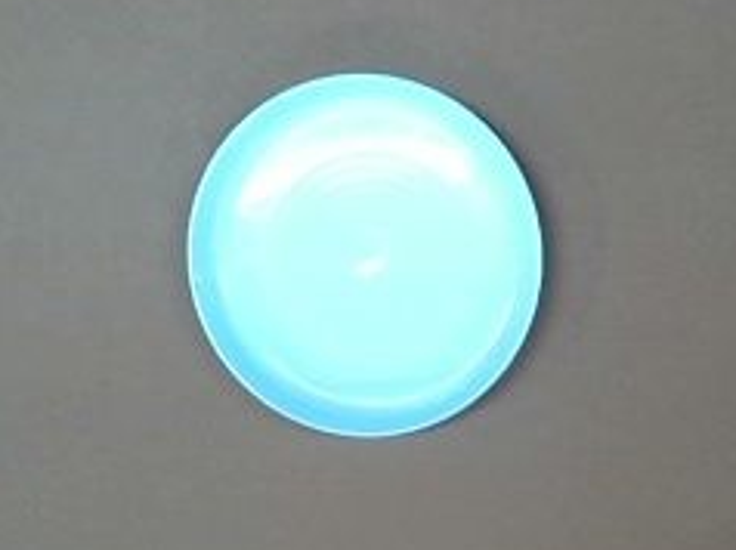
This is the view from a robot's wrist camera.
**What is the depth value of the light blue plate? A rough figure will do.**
25 in.

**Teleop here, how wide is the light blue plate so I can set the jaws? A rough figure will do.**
7 in.

